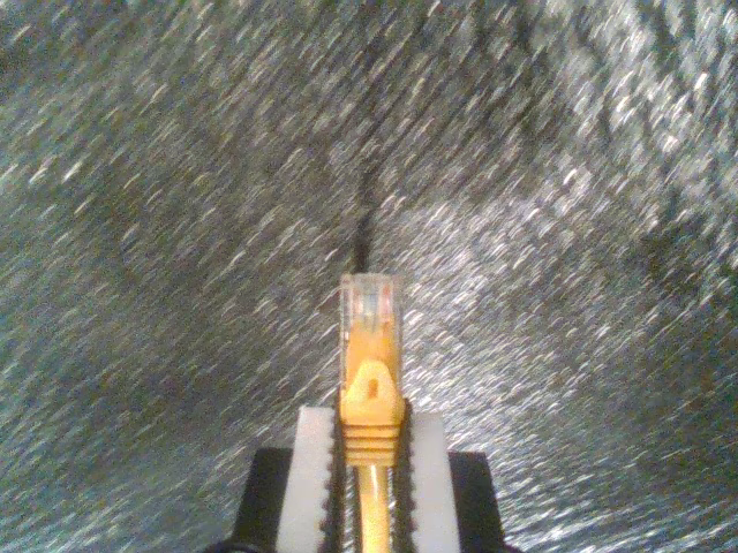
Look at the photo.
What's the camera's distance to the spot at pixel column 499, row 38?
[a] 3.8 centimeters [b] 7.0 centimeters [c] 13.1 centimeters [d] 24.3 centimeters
d
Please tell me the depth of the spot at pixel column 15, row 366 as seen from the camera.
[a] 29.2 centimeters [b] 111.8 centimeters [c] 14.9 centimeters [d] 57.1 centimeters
a
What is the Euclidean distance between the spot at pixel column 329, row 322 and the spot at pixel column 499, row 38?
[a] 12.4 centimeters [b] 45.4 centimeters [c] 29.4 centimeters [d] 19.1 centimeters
a
